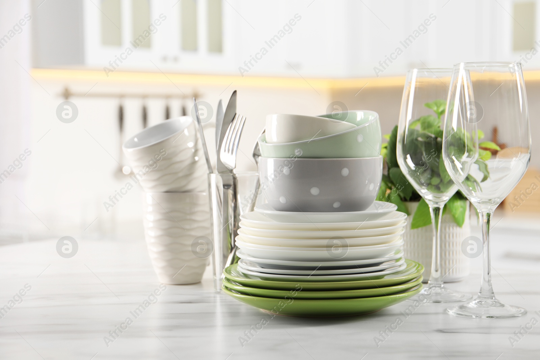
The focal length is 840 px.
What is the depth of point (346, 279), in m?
0.860
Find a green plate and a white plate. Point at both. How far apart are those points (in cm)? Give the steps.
Green plate: pixel (328, 285), depth ≈ 85.3 cm
White plate: pixel (319, 272), depth ≈ 86.2 cm
Offset across the image ≈ 1.5 cm
Depth offset = 86.2 - 85.3 = 0.9 cm
Straight-line distance = √(offset across the image² + depth offset²) = √(1.5² + 0.9²) = 1.7 cm
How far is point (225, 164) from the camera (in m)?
0.997
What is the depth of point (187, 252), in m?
1.041
